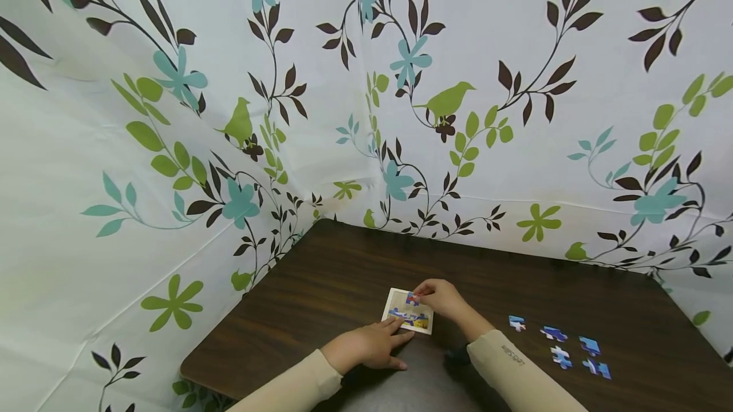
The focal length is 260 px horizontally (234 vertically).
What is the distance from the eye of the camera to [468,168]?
0.605 metres

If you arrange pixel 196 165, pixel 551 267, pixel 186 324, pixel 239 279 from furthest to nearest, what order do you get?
pixel 551 267 → pixel 239 279 → pixel 186 324 → pixel 196 165

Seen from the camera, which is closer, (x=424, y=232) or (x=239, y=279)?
(x=239, y=279)

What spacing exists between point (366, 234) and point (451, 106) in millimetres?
536

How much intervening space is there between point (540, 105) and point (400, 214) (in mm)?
417

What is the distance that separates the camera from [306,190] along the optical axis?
27.81 inches

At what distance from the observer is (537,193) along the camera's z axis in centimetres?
61.8

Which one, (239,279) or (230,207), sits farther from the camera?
(239,279)

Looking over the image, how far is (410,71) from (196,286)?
609 millimetres

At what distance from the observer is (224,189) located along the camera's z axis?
495 millimetres

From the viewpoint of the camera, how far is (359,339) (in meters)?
0.435

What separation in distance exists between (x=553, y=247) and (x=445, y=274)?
0.302 meters

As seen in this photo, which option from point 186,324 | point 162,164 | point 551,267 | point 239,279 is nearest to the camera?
point 162,164

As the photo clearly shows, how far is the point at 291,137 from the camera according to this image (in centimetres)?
61.4

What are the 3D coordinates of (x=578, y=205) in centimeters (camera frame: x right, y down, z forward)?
(48.3, -0.2, 60.8)

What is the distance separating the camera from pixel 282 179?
605mm

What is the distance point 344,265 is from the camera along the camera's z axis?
2.462 ft

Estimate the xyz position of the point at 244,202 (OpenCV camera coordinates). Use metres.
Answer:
(-0.265, -0.008, 0.554)

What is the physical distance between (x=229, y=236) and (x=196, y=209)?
0.117m

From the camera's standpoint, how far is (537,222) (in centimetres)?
66.3

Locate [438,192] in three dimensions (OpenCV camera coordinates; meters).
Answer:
(0.173, -0.038, 0.662)

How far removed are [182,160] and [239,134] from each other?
10.1 cm

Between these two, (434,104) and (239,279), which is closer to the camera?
(434,104)
